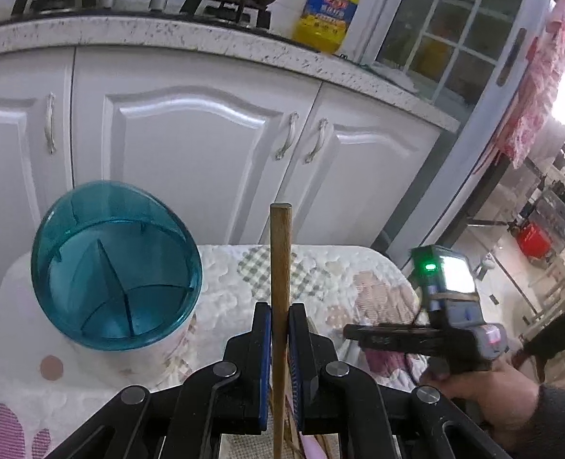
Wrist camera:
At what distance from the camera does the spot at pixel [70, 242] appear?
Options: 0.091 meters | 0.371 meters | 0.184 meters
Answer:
0.184 meters
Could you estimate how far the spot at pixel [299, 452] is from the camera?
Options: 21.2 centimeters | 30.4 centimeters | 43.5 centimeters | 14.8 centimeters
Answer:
21.2 centimeters
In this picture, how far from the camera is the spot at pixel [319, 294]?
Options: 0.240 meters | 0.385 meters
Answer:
0.385 meters
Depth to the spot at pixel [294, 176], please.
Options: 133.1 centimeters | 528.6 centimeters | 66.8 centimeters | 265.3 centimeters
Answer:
66.8 centimeters
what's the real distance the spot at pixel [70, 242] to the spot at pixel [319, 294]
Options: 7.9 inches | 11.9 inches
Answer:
11.9 inches
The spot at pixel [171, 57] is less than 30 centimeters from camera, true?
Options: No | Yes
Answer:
No
